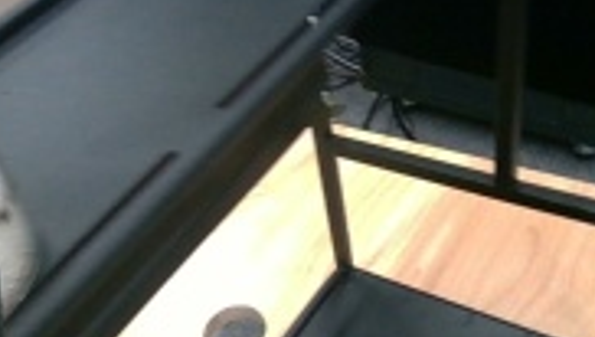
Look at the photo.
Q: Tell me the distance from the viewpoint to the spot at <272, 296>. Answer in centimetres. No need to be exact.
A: It's roughly 52 centimeters from the lens.
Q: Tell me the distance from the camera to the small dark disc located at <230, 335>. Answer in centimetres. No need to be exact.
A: 50 centimeters, roughly.
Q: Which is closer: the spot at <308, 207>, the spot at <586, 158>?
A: The spot at <308, 207> is in front.
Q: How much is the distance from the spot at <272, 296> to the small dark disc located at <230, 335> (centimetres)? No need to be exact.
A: I get 5 centimeters.
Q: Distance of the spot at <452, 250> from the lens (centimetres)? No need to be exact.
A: The camera is 53 centimeters from the spot at <452, 250>.
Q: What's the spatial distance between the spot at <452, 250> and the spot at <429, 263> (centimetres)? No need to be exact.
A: Roughly 2 centimeters in a straight line.
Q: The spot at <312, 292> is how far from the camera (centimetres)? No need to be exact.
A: Its depth is about 52 centimeters.
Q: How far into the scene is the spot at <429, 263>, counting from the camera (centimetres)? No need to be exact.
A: 52 centimeters.
